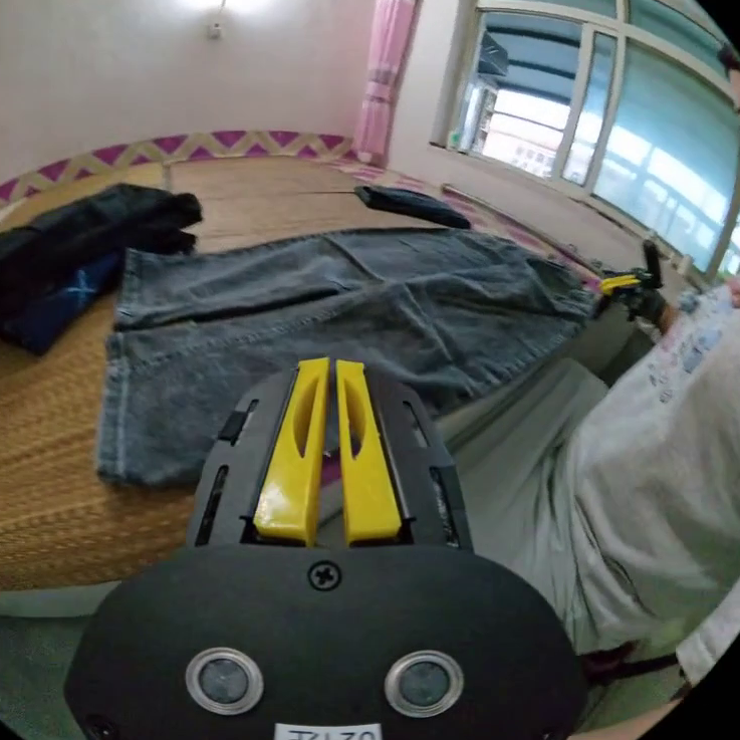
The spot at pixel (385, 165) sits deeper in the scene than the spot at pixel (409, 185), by 41.2 cm.
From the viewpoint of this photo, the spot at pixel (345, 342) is 33.4 cm away.
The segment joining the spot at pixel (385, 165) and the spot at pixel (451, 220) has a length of 150.5 cm.
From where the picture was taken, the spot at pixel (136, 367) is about 21.1 cm away.
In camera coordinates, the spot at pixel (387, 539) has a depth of 6.3 cm.
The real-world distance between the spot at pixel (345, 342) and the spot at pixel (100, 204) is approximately 44.9 cm.
